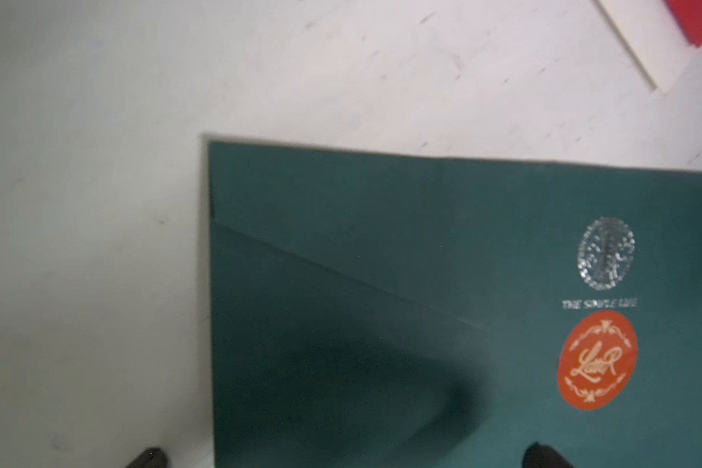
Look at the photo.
Turn the photo upside down with a half-turn. Is the round red seal located at 598,357 then to the right or left of the dark green envelope located at 396,278? Answer: Left.
From the camera's view, which way would the round red seal located at 598,357 have to be slid to move it away from the gripper, right or left? Answer: Right.
Which way, left or right, would the silver emblem located at 606,249 travel in the picture if someone kicked it straight at the dark green envelope located at 396,278? Answer: Left.
Going from the bottom of the image toward the top, which do you get to later: the round red seal located at 598,357 or the dark green envelope located at 396,278? Answer: The dark green envelope.
If the gripper and the silver emblem located at 606,249 were listed in the camera's left-to-right order, would the silver emblem located at 606,249 come last? Answer: Yes.
